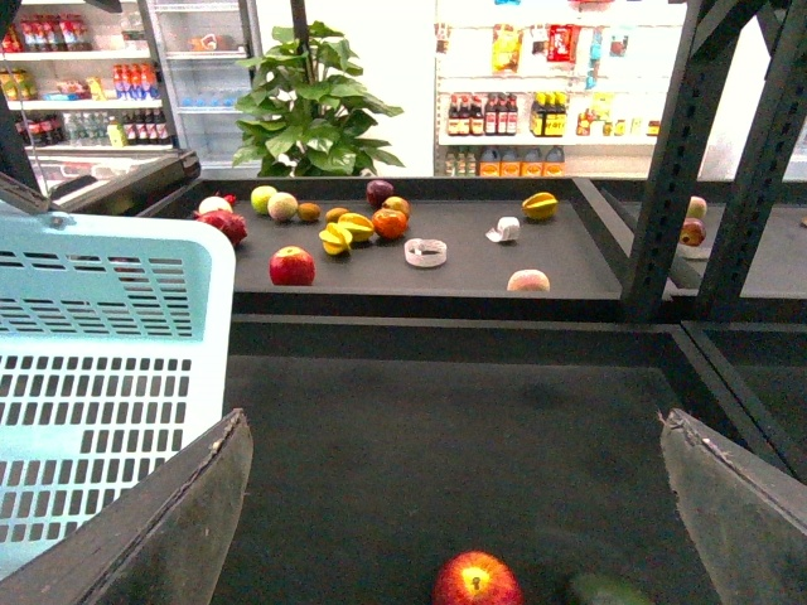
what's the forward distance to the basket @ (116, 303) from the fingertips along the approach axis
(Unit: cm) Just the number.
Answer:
30.3
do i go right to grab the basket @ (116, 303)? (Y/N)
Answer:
N
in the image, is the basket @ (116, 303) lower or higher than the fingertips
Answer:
higher
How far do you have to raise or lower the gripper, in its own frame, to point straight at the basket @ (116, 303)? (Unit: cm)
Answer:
14.4 down
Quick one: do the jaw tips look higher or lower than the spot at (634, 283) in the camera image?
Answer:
lower
